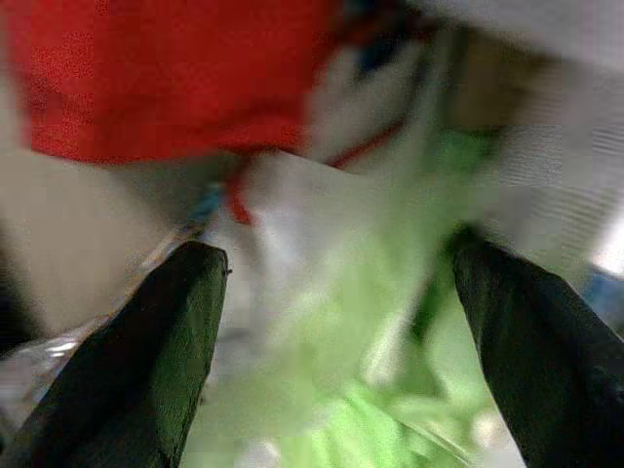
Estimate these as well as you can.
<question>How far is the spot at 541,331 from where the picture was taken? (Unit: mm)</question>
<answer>~66 mm</answer>
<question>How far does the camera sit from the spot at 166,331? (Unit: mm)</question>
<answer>~64 mm</answer>
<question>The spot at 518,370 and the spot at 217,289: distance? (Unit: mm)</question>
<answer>~67 mm</answer>
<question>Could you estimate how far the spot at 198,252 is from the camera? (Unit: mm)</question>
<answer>~90 mm</answer>
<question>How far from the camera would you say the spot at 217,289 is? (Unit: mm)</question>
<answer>~98 mm</answer>
